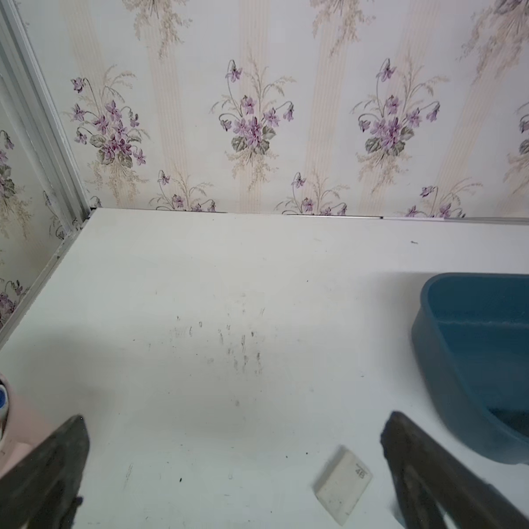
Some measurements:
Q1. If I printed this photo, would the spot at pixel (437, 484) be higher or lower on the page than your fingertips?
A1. The spot at pixel (437, 484) is lower in the photo.

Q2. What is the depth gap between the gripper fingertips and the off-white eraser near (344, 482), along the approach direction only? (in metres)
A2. The off-white eraser near (344, 482): 0.081 metres.

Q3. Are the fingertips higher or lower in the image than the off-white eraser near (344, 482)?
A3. The fingertips are higher in the image.

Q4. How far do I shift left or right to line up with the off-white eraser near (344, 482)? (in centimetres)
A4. About 8.9 centimetres to the right.

